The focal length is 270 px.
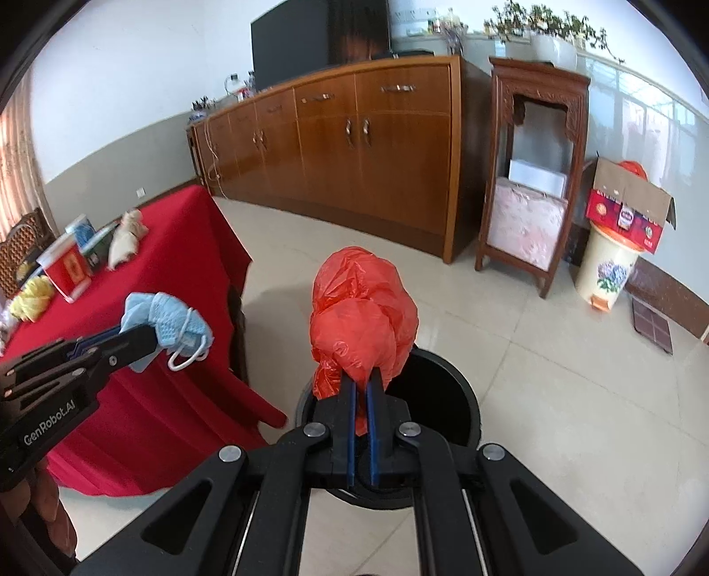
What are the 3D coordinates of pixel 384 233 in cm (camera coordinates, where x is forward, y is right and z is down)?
(113.3, 11.6, -30.9)

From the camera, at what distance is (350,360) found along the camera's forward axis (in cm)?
11.5

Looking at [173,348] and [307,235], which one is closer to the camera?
[173,348]

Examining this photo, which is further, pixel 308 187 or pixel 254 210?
pixel 254 210

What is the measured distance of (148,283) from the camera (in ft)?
0.740

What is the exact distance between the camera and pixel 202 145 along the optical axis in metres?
1.757

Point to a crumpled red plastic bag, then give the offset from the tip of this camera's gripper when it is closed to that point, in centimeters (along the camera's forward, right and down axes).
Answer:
(364,324), offset (-0.5, 0.2, -2.8)

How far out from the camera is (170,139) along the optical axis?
6.195 ft

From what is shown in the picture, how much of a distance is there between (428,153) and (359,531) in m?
1.042

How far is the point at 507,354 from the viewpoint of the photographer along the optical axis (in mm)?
655

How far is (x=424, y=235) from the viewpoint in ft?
3.313

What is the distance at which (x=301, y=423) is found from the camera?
0.315m

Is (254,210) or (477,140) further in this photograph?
(254,210)

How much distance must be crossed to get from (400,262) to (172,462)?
3.119 ft

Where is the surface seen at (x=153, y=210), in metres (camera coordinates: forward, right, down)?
(0.458, -0.459, -0.215)

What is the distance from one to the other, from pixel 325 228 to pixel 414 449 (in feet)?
4.314

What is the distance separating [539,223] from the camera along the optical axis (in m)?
0.709

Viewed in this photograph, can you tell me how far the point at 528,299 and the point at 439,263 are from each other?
366 mm
